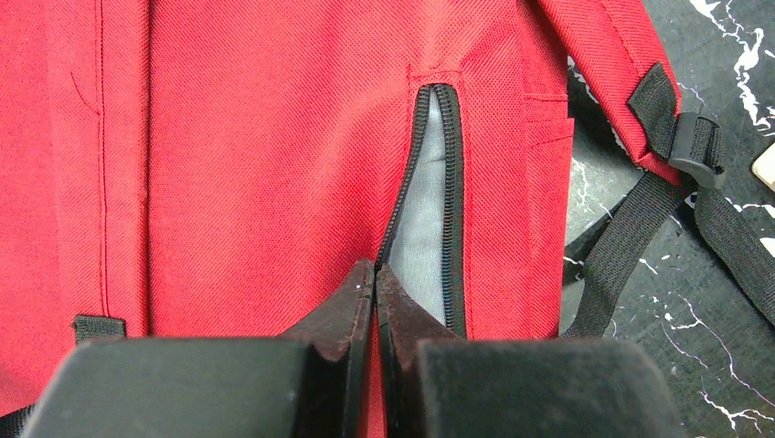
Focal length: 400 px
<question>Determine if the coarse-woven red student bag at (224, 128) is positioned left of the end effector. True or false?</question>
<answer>True</answer>
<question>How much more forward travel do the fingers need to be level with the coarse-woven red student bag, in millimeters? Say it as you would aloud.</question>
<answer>Fifty-one millimetres</answer>
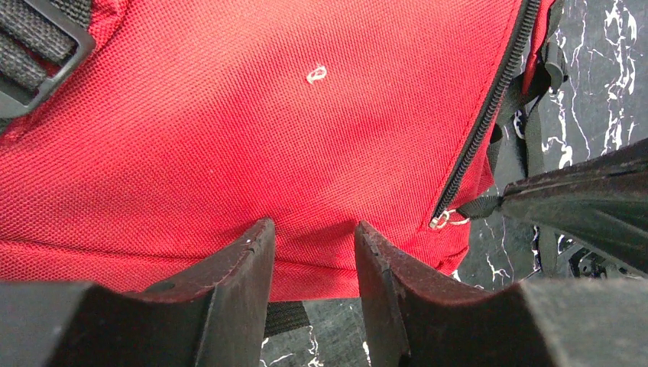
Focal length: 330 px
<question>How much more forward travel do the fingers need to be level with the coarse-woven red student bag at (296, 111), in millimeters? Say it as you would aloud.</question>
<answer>Twenty millimetres</answer>
